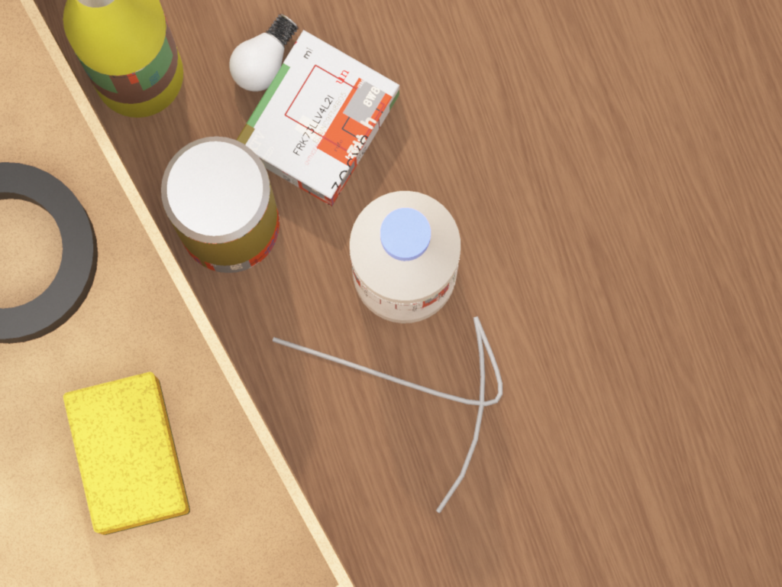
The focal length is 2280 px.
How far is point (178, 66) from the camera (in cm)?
148.1
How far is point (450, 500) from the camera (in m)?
1.472
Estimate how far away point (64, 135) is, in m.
1.505
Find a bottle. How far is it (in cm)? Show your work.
Location: (405, 256)
Edge pixels: (350, 257), (459, 257)
Size in the image = 459 - 350 = 109 px
Actual size ≈ 6.6 cm
Depth = focal length × actual size / size in the image = 2280 × 6.6 / 109 = 138.1 cm
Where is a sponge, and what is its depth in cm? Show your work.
Location: (126, 453)
Edge pixels: (109, 382), (143, 525)
Size in the image = √((143 - 109)² + (525 - 382)²) = 147 px
Actual size ≈ 9.3 cm
Depth = focal length × actual size / size in the image = 2280 × 9.3 / 147 = 144.2 cm
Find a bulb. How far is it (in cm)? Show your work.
Location: (262, 55)
Edge pixels: (240, 85), (284, 14)
Size in the image = √((284 - 240)² + (85 - 14)²) = 84 px
Actual size ≈ 5.6 cm
Depth = focal length × actual size / size in the image = 2280 × 5.6 / 84 = 152.0 cm
